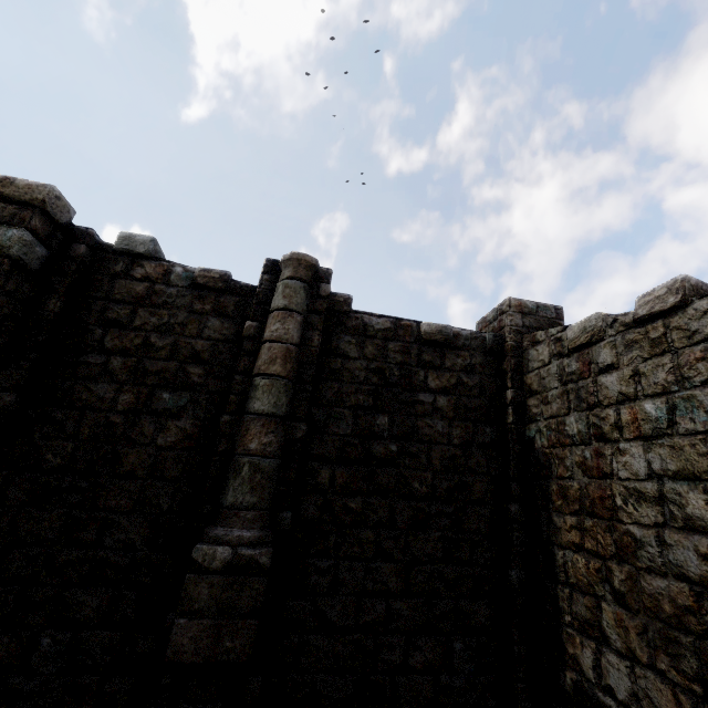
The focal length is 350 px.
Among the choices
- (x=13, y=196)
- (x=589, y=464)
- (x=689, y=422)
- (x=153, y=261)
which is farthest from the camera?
(x=153, y=261)

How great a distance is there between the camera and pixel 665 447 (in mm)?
3982

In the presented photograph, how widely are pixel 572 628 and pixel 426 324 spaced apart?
5065 mm

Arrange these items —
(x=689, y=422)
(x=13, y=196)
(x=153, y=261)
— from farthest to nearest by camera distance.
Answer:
1. (x=153, y=261)
2. (x=13, y=196)
3. (x=689, y=422)

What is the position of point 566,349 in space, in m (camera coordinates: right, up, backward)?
(3.48, 0.08, -5.79)

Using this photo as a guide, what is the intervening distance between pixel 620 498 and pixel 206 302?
22.7 ft

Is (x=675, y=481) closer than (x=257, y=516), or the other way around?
(x=675, y=481)

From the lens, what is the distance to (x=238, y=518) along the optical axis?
16.0 ft

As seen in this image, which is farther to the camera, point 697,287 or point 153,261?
point 153,261

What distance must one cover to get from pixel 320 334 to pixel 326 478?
2479 millimetres

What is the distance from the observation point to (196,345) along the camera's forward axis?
6.20 m

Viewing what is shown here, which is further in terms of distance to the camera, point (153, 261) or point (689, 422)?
point (153, 261)

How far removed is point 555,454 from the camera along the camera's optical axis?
5602 mm

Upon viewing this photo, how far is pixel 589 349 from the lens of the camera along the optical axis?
5332 millimetres

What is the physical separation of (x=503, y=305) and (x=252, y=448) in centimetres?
571

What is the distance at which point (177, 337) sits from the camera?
243 inches

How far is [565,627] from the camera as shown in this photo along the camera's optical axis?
15.9 ft

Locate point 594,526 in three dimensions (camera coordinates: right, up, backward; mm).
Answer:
(3183, -2276, -4684)

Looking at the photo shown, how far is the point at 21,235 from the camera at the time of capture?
16.7 ft

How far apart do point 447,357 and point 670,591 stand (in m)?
4.34

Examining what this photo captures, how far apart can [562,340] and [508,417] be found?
5.49ft

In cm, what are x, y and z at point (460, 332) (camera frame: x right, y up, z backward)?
(218, 44, -724)

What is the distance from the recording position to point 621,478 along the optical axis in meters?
4.44
